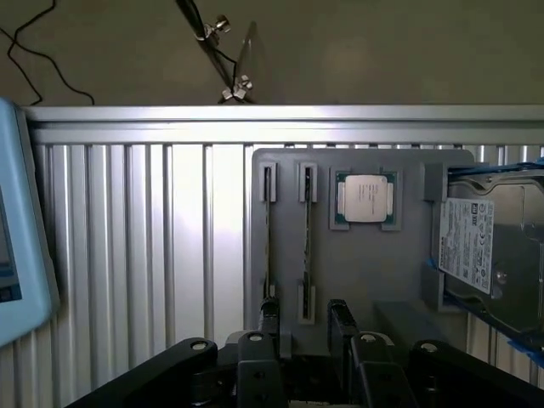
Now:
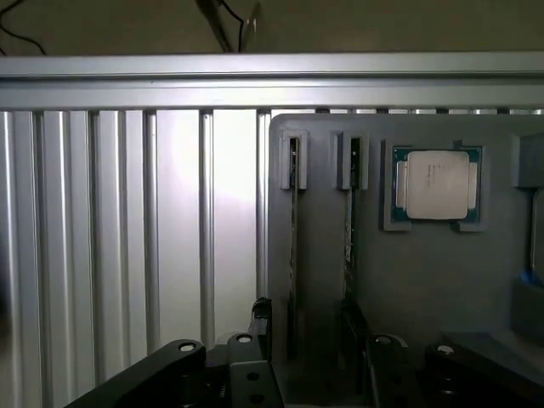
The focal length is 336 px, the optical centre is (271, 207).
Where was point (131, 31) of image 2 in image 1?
[137, 47]
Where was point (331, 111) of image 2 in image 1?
[295, 146]
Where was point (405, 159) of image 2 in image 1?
[344, 180]
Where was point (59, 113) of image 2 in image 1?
[103, 146]
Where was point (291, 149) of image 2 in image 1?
[265, 174]
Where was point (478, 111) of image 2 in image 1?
[398, 146]
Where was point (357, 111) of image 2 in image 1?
[313, 146]
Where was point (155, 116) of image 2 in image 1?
[171, 148]
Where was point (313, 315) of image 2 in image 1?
[282, 289]
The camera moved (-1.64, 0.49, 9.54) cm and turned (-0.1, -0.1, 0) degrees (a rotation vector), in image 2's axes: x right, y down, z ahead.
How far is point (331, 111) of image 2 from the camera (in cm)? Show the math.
Match in image 1: (295, 146)
Lens distortion: small
With the camera's turn undone = (295, 146) rotated by (0.1, 0.1, 0) degrees = (296, 145)
Parallax in x = 296 − 331 = -35 px
Pixels from centre = 296 − 271 = 25 px
Depth = (focal length × move right − pixels from centre × move ahead) ÷ parallax = (336 × (-1.64) − 25 × 9.54) ÷ (-35) = (-551.04 − 238.5) ÷ (-35) = -789.54 ÷ (-35) = 22.6 cm
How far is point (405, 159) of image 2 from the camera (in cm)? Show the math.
Match in image 1: (344, 180)
Lens distortion: small
With the camera's turn undone = (344, 180) rotated by (0.1, 0.1, 0) degrees = (345, 179)
Parallax in x = 345 − 405 = -60 px
Pixels from centre = 345 − 271 = 74 px
Depth = (focal length × move right − pixels from centre × move ahead) ÷ parallax = (336 × (-1.64) − 74 × 9.54) ÷ (-60) = (-551.04 − 705.96) ÷ (-60) = -1257 ÷ (-60) = 20.9 cm
